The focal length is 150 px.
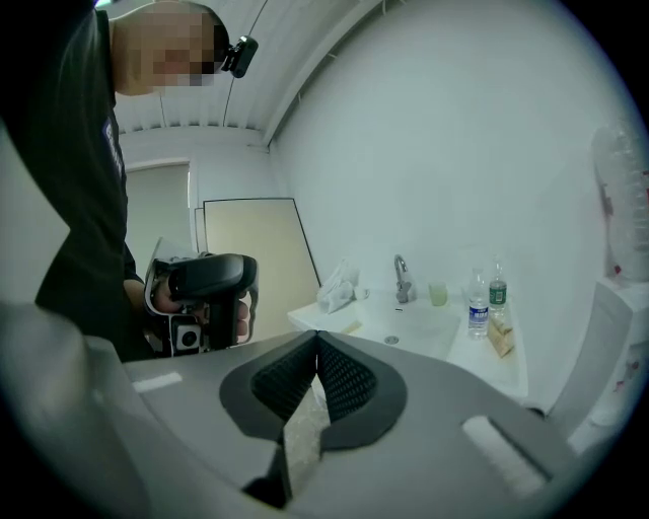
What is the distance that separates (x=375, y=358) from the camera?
0.223 feet

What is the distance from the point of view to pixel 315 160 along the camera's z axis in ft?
3.991

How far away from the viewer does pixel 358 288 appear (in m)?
0.989

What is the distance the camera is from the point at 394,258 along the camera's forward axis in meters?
0.706

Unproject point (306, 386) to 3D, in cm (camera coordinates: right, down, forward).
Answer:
(-1.1, 9.1, 8.8)

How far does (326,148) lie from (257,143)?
122.6 cm

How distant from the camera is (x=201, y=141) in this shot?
1.262 m

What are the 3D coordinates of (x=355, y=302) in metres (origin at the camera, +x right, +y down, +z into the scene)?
(0.212, 0.291, 0.951)

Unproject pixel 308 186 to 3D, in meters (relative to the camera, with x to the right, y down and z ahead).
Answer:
(-0.129, -0.676, 1.358)

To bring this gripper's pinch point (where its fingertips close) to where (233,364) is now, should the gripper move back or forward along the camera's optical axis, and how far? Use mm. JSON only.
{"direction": "back", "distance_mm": 48}

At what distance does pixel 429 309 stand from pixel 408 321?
116mm

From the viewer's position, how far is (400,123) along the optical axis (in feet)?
2.051

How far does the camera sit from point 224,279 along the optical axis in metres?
0.109

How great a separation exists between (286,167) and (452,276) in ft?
6.101

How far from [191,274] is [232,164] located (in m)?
2.029

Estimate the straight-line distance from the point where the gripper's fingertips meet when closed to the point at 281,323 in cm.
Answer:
124.0

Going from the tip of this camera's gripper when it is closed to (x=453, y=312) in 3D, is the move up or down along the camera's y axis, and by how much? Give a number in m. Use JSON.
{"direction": "down", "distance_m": 0.186}

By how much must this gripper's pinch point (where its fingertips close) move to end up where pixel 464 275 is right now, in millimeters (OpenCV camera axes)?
(647, 26, 430)

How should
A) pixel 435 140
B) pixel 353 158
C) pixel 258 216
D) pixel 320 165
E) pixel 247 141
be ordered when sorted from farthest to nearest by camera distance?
pixel 247 141
pixel 258 216
pixel 320 165
pixel 353 158
pixel 435 140

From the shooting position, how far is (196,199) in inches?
50.28

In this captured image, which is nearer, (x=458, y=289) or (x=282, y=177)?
(x=458, y=289)

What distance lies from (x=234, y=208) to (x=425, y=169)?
146.6 centimetres

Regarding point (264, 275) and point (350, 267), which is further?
point (264, 275)

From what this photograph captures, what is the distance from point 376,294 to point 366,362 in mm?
941

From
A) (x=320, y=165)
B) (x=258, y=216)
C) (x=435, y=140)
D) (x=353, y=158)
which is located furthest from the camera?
(x=258, y=216)

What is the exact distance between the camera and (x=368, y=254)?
3.190ft

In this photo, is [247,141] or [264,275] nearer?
[264,275]
